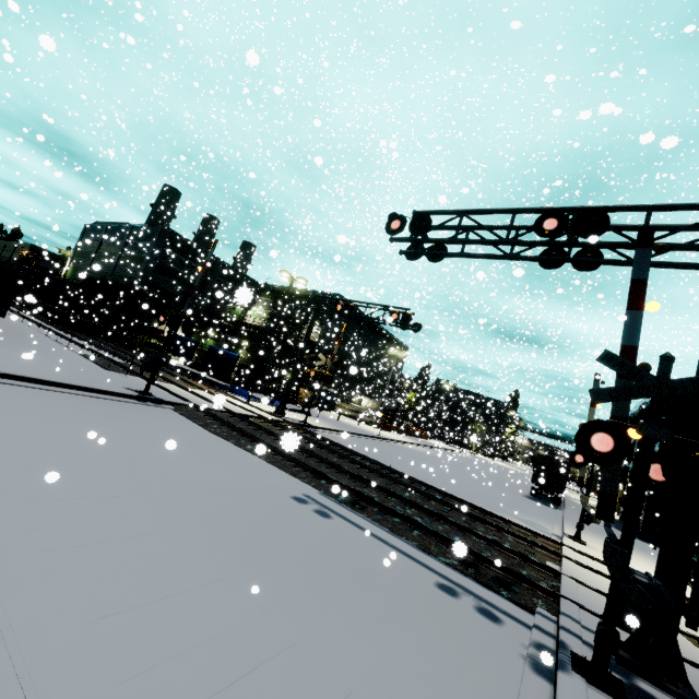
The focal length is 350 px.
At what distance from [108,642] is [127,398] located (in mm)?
12644

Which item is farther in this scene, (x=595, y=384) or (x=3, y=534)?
(x=595, y=384)

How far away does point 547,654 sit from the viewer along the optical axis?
101 inches

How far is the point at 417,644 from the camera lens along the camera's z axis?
5.04 metres

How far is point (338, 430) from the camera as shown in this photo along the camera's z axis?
2728cm

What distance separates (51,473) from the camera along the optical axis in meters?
5.35

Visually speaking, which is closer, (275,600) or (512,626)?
(275,600)

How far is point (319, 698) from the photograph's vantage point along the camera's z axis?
3623 millimetres

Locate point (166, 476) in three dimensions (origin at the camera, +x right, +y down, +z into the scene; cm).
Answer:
(-417, 290, 796)

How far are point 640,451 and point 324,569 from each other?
223 inches

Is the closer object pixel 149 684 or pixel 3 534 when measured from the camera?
pixel 149 684

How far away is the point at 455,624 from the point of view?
5.92 metres

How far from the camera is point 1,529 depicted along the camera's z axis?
452 cm

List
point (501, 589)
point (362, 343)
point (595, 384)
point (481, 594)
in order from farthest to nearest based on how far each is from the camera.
point (362, 343) > point (595, 384) > point (501, 589) > point (481, 594)

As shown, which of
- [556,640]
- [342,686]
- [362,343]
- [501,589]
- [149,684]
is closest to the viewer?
[149,684]

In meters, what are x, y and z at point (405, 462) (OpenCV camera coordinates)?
(3.84, 7.72, 23.88)

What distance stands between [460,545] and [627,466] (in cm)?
4573

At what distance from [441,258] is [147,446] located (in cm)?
1029

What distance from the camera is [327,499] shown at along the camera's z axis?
1022 cm

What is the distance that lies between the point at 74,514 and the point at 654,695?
30.4 ft

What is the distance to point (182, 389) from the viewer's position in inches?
812

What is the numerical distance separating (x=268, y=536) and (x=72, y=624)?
11.7ft

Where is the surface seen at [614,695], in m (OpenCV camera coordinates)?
(3.70, 4.83, 4.88)
